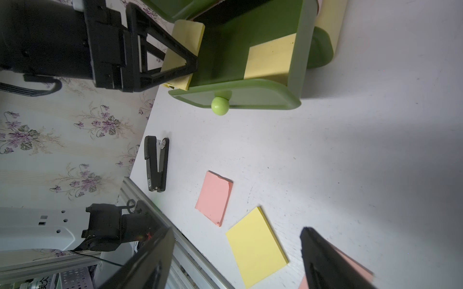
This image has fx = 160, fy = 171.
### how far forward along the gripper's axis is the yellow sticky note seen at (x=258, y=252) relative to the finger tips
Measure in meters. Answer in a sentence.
Only counting the approach direction, the yellow sticky note seen at (x=258, y=252) is forward of the fingertip plane by 0.083 meters.

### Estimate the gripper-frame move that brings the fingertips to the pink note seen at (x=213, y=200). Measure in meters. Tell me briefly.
Move 0.039 meters left, 0.143 meters down and 0.172 meters forward.

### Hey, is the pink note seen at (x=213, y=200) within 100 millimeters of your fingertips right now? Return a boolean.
False

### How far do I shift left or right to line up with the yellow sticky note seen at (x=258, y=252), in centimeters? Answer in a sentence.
The side-to-side move that centers the gripper on the yellow sticky note seen at (x=258, y=252) is 3.7 centimeters right.

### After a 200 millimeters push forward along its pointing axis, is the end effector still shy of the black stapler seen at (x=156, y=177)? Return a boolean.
True

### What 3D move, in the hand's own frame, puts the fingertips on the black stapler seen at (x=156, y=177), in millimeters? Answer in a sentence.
It's 206 millimeters left, 183 millimeters down and 290 millimeters forward in the gripper's frame.

